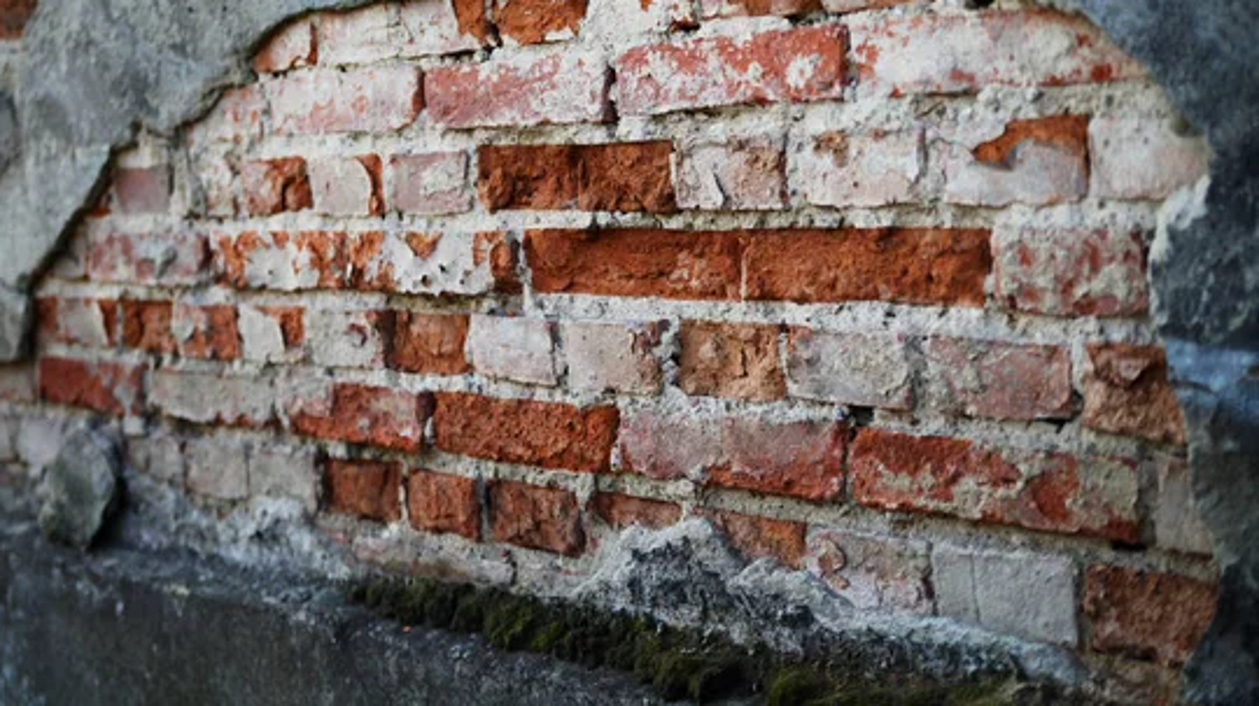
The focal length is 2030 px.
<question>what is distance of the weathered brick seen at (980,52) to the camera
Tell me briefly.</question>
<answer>Close to 1.62m.</answer>
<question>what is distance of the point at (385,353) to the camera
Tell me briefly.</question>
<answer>Close to 2.02m.</answer>
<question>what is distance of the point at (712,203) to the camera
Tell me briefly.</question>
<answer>Close to 1.78m.</answer>
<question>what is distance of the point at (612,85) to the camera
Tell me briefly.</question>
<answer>Close to 1.82m.</answer>
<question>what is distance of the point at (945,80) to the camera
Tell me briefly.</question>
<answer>Close to 1.64m.</answer>
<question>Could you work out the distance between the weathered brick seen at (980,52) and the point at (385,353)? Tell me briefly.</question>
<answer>0.70m</answer>
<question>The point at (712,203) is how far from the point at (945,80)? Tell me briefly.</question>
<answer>The distance is about 0.24m.</answer>
